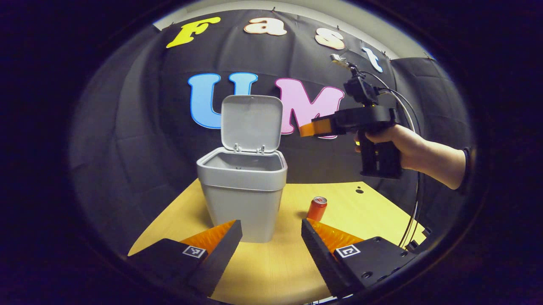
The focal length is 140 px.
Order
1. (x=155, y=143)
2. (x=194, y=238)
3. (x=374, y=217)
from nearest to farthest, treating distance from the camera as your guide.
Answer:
(x=194, y=238) → (x=374, y=217) → (x=155, y=143)

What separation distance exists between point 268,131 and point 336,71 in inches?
21.43

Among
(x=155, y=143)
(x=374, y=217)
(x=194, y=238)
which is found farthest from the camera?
(x=155, y=143)

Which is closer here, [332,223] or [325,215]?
[332,223]

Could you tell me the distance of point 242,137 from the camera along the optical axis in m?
0.41

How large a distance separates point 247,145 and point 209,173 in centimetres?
19.5

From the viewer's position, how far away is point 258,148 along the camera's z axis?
433 mm

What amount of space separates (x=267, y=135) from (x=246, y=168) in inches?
6.16

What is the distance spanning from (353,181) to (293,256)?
0.73m

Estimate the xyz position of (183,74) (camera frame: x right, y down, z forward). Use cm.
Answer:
(-43.8, -45.8, 43.9)

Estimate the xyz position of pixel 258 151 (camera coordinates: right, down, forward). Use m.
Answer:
(-0.044, -0.016, 0.432)

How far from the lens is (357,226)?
0.41 m

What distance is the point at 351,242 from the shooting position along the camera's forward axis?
7.5 cm

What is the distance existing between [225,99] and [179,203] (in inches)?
20.91

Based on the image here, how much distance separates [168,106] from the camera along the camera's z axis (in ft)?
1.63

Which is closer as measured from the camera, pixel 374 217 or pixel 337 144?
pixel 374 217

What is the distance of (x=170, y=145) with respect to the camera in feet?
1.95

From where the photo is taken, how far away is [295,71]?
51.0cm

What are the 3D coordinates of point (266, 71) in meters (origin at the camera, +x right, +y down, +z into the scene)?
(-0.026, -0.436, 0.503)

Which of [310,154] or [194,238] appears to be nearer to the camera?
[194,238]

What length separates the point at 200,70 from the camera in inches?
17.66

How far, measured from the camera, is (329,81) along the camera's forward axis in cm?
53.2

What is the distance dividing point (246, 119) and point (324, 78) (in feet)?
1.56
